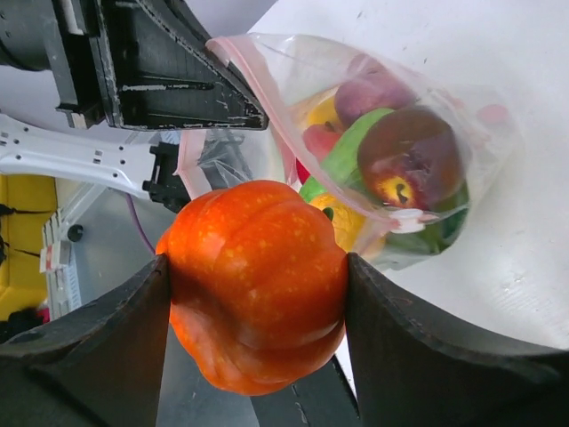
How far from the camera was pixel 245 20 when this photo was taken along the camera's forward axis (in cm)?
71.7

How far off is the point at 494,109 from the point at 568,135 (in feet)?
0.240

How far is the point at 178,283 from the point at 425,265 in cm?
33.9

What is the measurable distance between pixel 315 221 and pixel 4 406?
97 mm

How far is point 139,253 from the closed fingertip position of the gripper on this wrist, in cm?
62.2

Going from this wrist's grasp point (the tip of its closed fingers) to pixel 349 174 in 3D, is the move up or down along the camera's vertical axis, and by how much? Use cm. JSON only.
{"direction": "up", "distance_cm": 3.9}

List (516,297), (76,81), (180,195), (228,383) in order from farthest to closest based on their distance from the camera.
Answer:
(180,195) → (516,297) → (76,81) → (228,383)

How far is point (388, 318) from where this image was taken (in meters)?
0.091

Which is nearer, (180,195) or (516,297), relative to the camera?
(516,297)

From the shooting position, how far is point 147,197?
0.489 meters

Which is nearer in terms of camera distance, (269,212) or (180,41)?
(269,212)

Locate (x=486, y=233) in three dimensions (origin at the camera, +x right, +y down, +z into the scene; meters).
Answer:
(0.198, 0.019, 0.384)

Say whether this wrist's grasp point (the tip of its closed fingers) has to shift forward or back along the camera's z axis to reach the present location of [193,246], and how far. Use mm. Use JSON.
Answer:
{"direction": "back", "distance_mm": 28}

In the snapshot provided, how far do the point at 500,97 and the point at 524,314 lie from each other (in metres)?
0.225

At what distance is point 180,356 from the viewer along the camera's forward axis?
0.581m

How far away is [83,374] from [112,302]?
0.091 feet

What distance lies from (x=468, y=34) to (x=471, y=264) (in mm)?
270

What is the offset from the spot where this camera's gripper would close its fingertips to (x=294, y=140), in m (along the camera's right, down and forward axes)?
(0.016, -0.055, 0.043)

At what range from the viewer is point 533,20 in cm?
41.6

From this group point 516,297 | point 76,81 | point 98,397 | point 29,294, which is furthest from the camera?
point 29,294

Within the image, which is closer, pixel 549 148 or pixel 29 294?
pixel 549 148

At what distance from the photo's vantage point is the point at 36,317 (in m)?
2.359

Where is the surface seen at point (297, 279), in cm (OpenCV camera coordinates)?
(0.3, 2.0, 11.8)

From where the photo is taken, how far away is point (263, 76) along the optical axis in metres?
0.190

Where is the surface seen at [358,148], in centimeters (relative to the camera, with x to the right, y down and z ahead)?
(3.9, -3.5, 20.7)

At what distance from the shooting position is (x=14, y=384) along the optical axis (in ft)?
0.152

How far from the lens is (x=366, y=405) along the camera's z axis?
110 millimetres
